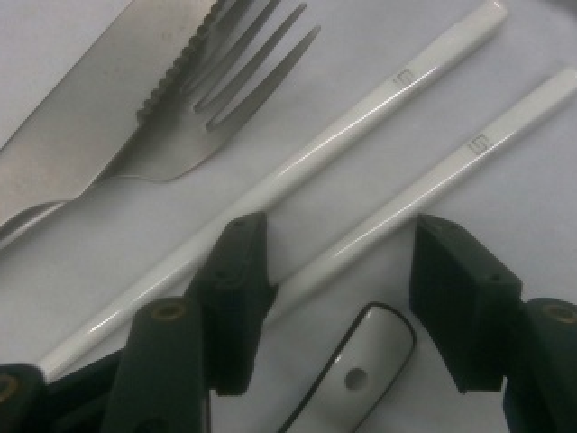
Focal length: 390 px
Input: How far is the point at column 393, row 334 from me, looking through this camera?
A: 144mm B: 71mm C: 205mm D: 102mm
Output: D
Input: Please estimate how far the point at column 421, row 336 lies from the point at column 294, row 112.
A: 72mm B: 106mm
Output: A
Input: Would the point at column 177, row 267 be more than 50mm from the camera in this shot?
A: Yes B: No
Output: A
Input: In the actual world, the point at column 154, row 107 is how far from the point at column 393, row 334?
A: 43mm B: 349mm C: 173mm D: 86mm
Output: D
Input: From this vantage point, how far off is the point at column 357, row 136?
A: 54mm B: 219mm C: 26mm D: 108mm
Output: D
